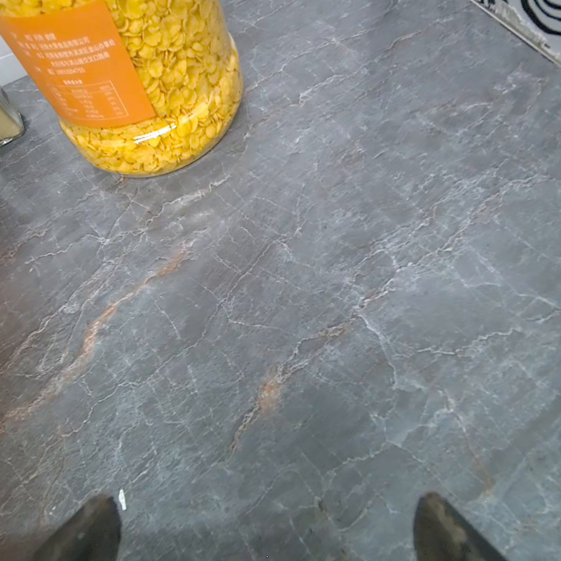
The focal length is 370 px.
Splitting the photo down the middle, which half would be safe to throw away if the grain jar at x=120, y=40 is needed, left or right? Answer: right
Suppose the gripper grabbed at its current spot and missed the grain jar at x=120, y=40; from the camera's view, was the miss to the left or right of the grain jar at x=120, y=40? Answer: right
